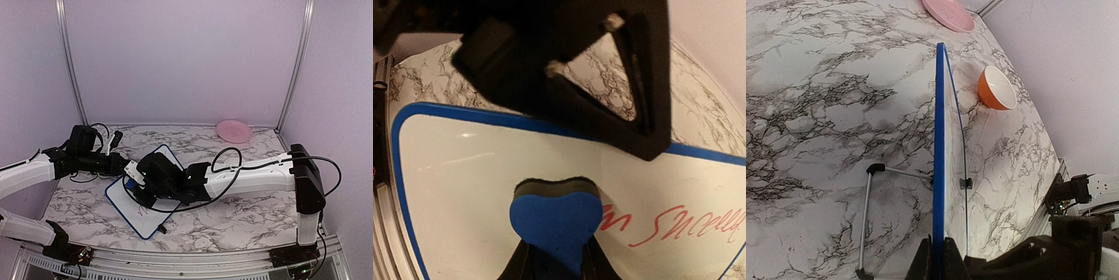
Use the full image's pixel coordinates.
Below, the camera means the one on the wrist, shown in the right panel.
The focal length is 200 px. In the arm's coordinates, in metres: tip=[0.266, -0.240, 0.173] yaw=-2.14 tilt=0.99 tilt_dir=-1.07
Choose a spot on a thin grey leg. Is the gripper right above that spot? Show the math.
Thin grey leg: pixel (865, 222)
Going straight down, the gripper lands at: (858, 228)
Offset right in the picture ~ 0.008 m
Offset up in the picture ~ 0.009 m
Picture right, in the arm's axes = (cos(yaw), sin(yaw)) = (cos(-2.14), sin(-2.14)) = (-0.539, -0.842)
Picture up, in the arm's axes = (-sin(yaw), cos(yaw)) = (0.842, -0.539)
Move = offset right * picture right + offset up * picture up = 0.008 * (-0.539, -0.842) + 0.009 * (0.842, -0.539) = (0.003, -0.012) m
Target = tip + move = (0.266, -0.240) + (0.003, -0.012) = (0.269, -0.252) m
Distance to move = sqrt(0.003**2 + (-0.012)**2) = 0.012 m
Lined up (within 0.02 m)? 0.012 < 0.02, so yes
